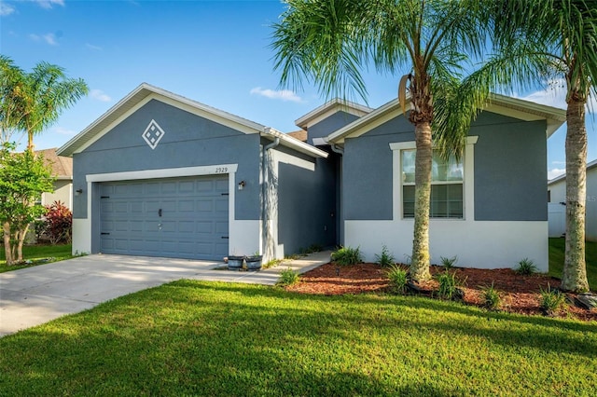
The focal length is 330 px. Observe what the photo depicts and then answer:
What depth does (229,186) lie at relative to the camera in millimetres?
9289

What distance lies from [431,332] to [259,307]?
8.32ft

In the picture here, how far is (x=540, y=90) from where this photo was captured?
693 centimetres

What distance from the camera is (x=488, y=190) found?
800cm

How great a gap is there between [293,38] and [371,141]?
426cm

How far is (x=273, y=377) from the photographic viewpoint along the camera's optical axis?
3141mm

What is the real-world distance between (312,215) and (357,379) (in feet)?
28.2

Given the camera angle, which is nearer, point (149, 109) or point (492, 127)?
point (492, 127)

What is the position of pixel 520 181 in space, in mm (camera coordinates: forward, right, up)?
(7758, 5282, 411)

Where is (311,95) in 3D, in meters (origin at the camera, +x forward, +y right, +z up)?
(5.91, 0.23, 1.87)

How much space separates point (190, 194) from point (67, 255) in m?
5.20

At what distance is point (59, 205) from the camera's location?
1588 centimetres

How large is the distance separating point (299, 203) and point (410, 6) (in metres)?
6.62

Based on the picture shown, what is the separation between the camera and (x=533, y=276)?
23.4 ft

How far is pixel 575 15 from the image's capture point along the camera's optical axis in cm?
447

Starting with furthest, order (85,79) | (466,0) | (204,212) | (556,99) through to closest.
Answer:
(85,79), (204,212), (556,99), (466,0)

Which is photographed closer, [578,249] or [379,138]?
[578,249]

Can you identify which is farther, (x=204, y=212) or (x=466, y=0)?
(x=204, y=212)

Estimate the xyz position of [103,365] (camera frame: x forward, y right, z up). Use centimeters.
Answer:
(344, -206, -177)

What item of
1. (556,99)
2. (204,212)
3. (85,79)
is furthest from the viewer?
(85,79)

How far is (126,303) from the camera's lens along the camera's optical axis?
218 inches

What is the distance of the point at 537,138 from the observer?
7.63 m

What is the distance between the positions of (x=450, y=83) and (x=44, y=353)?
27.2 feet
